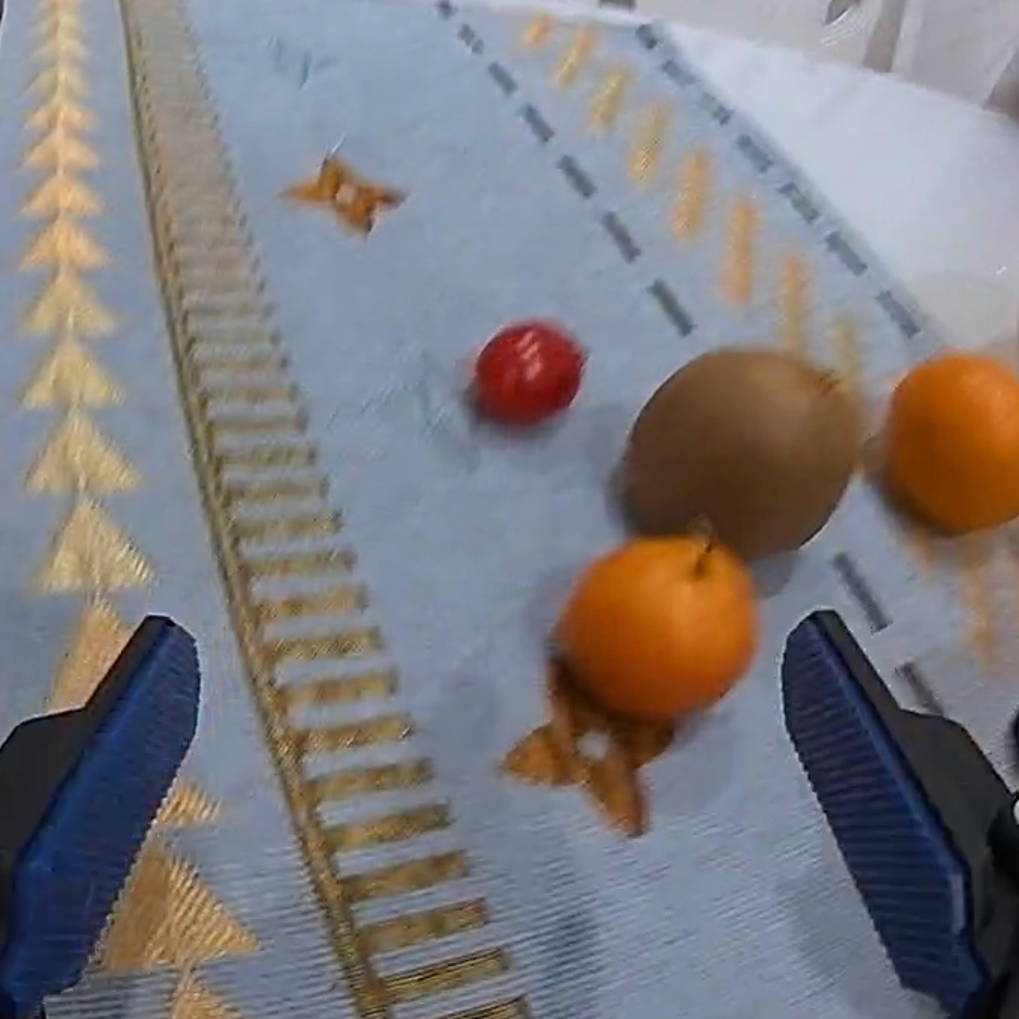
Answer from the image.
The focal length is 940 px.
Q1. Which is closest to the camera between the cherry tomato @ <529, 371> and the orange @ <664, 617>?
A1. The orange.

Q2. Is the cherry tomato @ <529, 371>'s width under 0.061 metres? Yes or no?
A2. Yes.

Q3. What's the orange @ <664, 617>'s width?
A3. 4 centimetres.

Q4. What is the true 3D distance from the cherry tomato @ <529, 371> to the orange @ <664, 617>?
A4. 8 centimetres.

